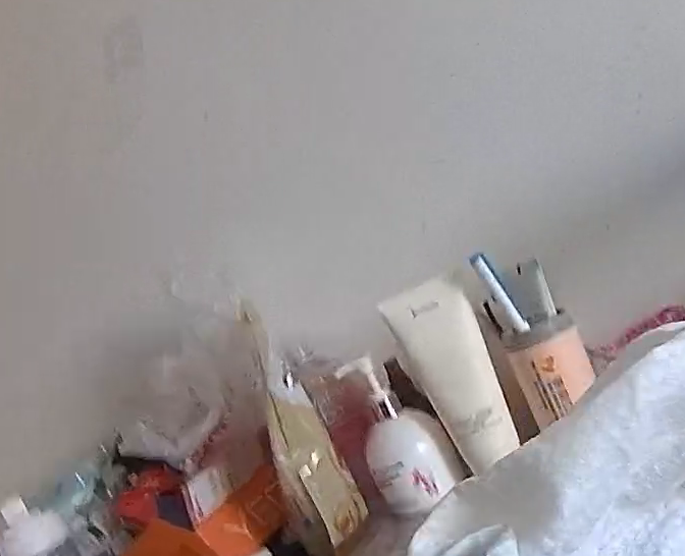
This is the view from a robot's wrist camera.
Which would the camera see as farther away: the spot at pixel (254, 432) or the spot at pixel (82, 174)? Tell me briefly.
Answer:
The spot at pixel (82, 174) sits farther back.
Need depth of the spot at pixel (651, 241) from the camera. Tell me briefly.
Answer:
I'd estimate 0.646 meters.
Tell me how far into the scene the spot at pixel (391, 454) sits, measured from the camera. Tell me briefly.
Answer:
About 0.643 meters.
Which one is more distant from the lens: the spot at pixel (25, 545) or the spot at pixel (21, 368)? Tell me briefly.
Answer:
The farther one is the spot at pixel (21, 368).
depth of the spot at pixel (28, 189)
Tell me briefly.
Answer:
The depth is 0.948 meters.
Can you estimate how far the spot at pixel (25, 545) is from the spot at pixel (391, 454)? Tell me briefly.
Answer:
Somewhere around 0.350 meters.
What's the straight distance from the spot at pixel (82, 174) over to the spot at pixel (651, 241)? Tell me briefly.
Answer:
About 0.660 meters, straight-line.
